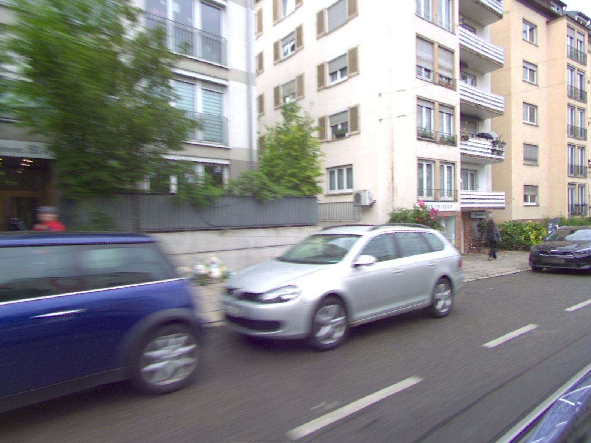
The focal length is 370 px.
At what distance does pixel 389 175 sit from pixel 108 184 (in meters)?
13.2

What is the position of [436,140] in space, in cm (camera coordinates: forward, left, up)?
(1803, -677, 379)

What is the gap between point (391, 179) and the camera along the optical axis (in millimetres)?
17649

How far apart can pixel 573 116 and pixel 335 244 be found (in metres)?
33.3

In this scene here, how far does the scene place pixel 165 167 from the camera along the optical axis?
26.0ft

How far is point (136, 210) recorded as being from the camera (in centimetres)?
762

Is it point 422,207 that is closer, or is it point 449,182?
point 422,207

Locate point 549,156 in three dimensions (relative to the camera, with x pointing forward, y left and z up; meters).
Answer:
(28.38, -18.90, 4.69)

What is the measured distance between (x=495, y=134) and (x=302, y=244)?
20.5m

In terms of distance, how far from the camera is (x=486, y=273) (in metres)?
11.3

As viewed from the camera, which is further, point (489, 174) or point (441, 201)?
point (489, 174)

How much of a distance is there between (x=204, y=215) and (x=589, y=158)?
32849mm

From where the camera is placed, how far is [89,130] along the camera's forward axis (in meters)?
6.93

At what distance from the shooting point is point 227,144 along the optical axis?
13.3 meters

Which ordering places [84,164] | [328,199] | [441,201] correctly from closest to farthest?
[84,164] < [441,201] < [328,199]

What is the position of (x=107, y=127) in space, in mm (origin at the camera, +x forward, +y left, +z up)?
(6362, 3357, 1624)

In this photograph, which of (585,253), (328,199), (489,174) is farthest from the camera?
(489,174)

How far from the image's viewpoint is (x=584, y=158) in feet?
98.3

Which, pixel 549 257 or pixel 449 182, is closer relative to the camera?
pixel 549 257

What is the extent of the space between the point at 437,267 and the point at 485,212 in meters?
18.5

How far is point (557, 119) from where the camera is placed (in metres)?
28.2

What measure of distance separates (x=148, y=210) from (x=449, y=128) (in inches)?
656

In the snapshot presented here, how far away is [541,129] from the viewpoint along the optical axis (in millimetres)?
27631
